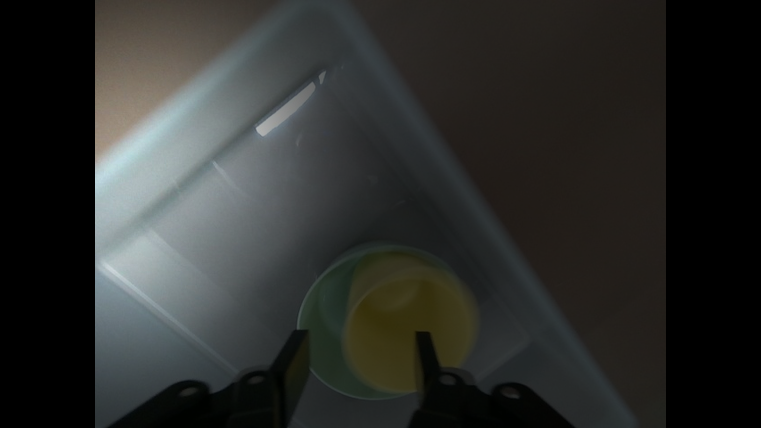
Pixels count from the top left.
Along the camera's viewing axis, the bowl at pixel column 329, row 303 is 27.4 centimetres out.
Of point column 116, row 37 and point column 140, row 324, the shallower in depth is point column 116, row 37.
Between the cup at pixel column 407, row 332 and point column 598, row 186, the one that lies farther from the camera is point column 598, row 186.
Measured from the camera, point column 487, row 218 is 27.6 centimetres away.
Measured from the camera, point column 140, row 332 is 26.1 centimetres away.
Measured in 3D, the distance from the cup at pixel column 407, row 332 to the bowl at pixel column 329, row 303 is 7.2 centimetres.
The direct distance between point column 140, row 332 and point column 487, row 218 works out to 28.2 centimetres.
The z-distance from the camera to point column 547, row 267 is 29.7 centimetres.
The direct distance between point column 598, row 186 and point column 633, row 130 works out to 5.1 centimetres.
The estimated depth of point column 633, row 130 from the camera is 27.5 centimetres.
